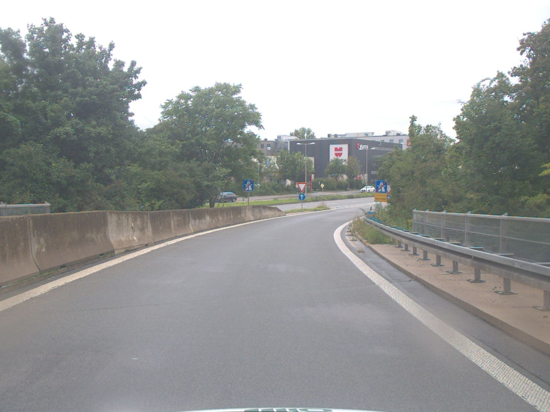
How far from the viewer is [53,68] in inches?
716

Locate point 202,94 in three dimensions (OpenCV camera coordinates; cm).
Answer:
(-522, -764, 3972)

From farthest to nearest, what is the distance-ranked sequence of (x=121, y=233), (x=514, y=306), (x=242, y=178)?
1. (x=242, y=178)
2. (x=121, y=233)
3. (x=514, y=306)

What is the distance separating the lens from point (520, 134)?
15.6 metres

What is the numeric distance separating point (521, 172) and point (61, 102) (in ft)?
43.1

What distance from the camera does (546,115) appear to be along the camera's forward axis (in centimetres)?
1471

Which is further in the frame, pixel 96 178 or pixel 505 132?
pixel 96 178

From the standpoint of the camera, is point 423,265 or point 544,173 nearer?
point 423,265

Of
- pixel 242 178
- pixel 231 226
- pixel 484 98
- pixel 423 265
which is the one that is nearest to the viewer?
pixel 423 265

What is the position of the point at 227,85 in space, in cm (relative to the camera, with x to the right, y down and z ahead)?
(-333, -810, 3890)

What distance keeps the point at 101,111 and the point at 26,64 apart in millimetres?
2786

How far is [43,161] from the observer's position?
51.1 ft

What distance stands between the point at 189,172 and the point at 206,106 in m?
7.32

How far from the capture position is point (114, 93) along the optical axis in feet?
63.5

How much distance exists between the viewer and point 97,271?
1102 cm

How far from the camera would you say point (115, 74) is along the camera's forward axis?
18.7m

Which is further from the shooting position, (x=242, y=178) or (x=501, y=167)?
(x=242, y=178)

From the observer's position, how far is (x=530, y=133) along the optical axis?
1529 centimetres

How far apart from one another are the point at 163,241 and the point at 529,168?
11.4 metres

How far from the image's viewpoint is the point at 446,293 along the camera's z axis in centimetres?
947

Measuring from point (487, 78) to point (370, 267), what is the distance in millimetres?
7481

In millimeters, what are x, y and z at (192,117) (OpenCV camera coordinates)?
(-6358, -6473, 42633)

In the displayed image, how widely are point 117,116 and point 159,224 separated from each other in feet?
12.1
